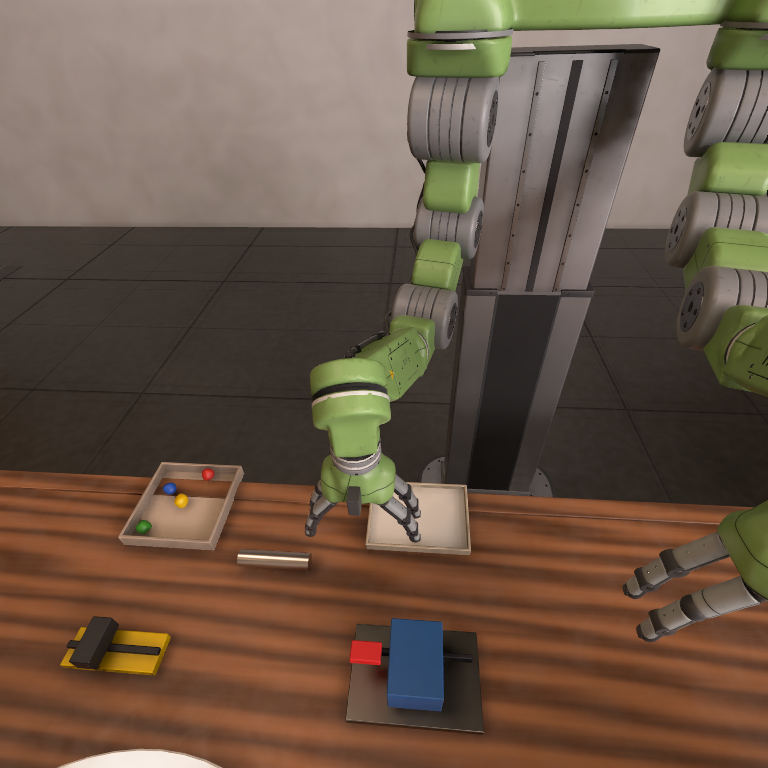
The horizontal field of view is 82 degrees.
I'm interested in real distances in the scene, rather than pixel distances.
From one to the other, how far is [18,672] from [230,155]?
147.44 inches

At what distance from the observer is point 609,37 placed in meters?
2.88

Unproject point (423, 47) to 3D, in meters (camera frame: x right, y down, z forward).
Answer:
(0.050, -0.424, 0.553)

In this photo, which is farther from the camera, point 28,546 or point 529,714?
point 28,546

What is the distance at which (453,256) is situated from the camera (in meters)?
0.70

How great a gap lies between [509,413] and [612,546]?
0.50 m

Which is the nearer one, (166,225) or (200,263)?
(200,263)

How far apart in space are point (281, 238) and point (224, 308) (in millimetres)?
1127

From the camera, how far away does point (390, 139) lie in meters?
3.37

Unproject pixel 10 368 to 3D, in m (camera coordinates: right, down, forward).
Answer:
(-2.086, -0.087, 2.452)

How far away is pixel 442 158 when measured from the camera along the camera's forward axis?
0.64 metres

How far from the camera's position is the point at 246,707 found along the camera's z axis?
1.964ft

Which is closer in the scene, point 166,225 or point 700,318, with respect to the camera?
point 700,318

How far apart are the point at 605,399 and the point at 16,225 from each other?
202.43 inches

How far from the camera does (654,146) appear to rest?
10.719ft

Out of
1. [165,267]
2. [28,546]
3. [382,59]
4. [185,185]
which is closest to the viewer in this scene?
[28,546]

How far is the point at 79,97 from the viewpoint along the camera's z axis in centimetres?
335.0

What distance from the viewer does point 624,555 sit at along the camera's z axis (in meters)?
0.75

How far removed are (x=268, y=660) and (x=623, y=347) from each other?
2.42m

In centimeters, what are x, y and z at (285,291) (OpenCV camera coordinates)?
(-67.9, -63.7, 302.5)

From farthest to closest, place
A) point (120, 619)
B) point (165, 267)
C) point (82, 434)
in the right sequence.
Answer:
point (165, 267) > point (82, 434) > point (120, 619)

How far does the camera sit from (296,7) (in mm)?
2903

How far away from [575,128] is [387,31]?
115.45 inches
